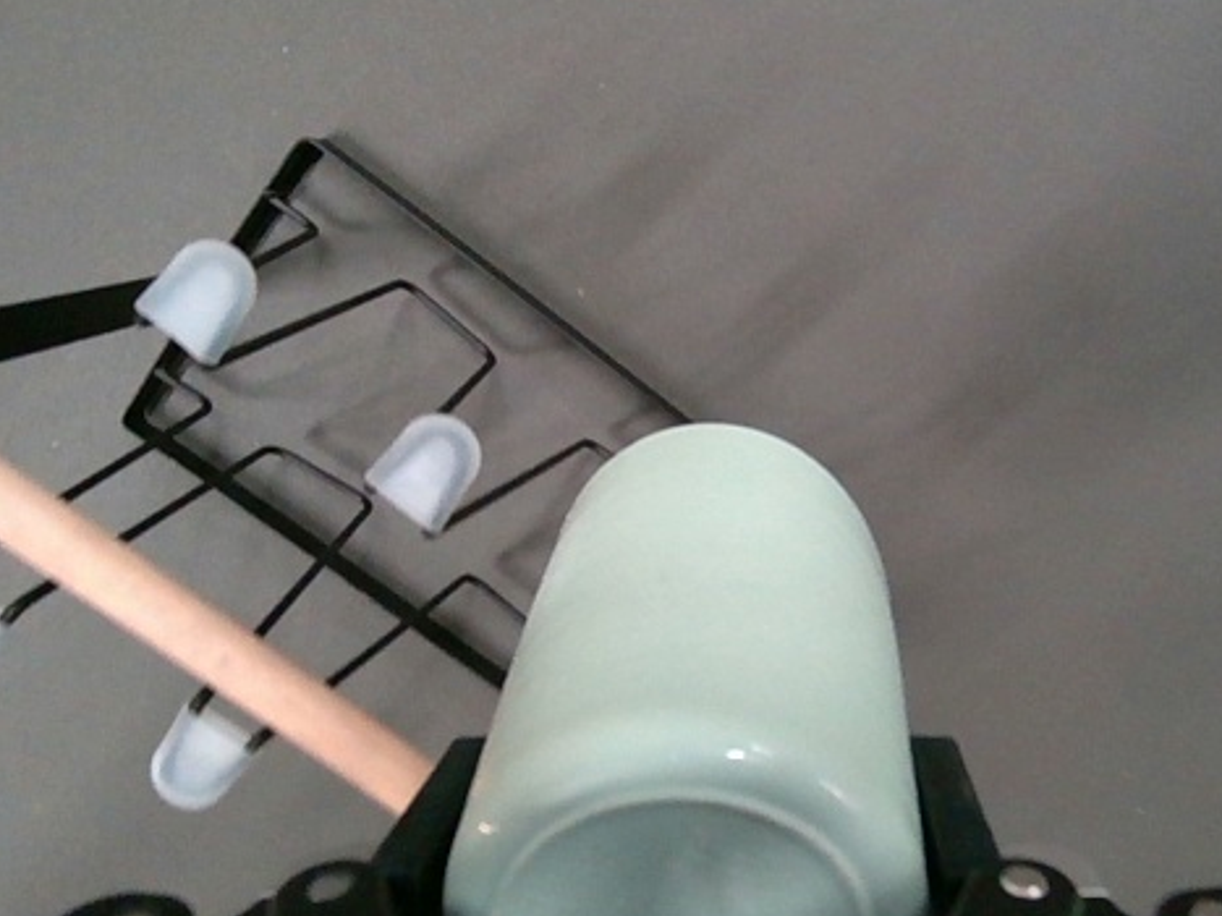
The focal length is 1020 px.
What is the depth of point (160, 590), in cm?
21.5
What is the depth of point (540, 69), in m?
0.350
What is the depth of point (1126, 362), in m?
0.380
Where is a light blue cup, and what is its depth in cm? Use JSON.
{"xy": [686, 867], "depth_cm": 11.4}
